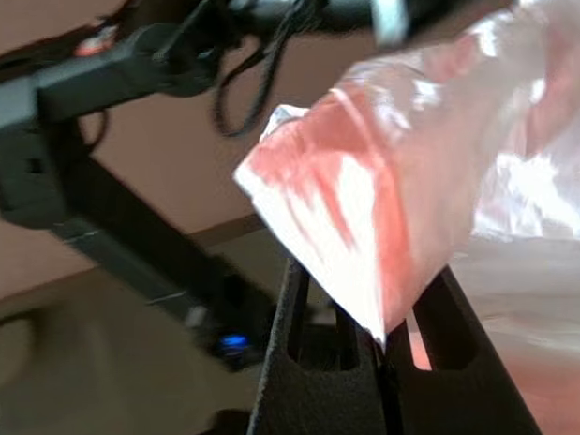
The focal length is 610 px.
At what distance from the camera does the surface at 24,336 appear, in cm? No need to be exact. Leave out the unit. 91
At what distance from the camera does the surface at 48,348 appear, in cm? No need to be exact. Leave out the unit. 92
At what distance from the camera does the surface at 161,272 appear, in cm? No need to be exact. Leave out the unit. 58
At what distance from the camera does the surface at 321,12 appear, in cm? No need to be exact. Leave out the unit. 35
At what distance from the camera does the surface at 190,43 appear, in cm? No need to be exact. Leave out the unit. 37
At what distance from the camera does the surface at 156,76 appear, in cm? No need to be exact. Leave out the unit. 38
